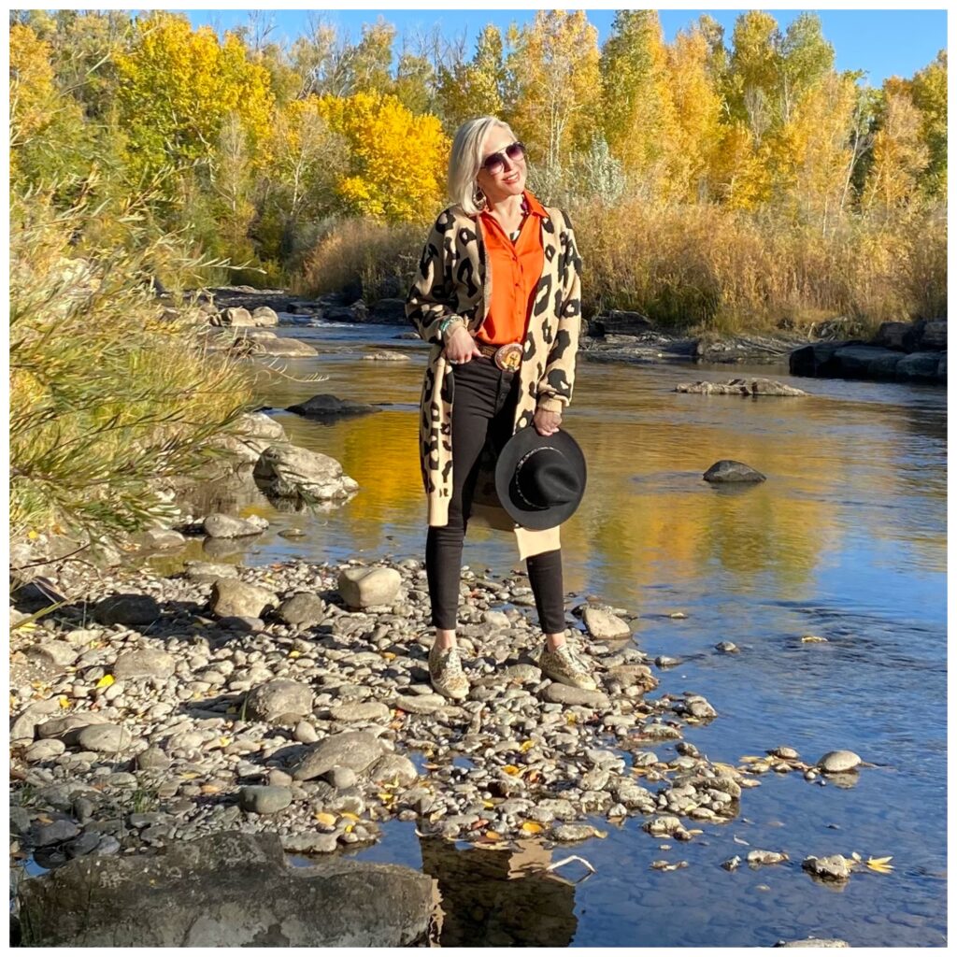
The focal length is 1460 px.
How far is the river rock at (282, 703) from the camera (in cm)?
516.8
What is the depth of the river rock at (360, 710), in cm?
516.8
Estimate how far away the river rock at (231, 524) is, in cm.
878.9
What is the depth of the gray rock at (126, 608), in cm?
635.9
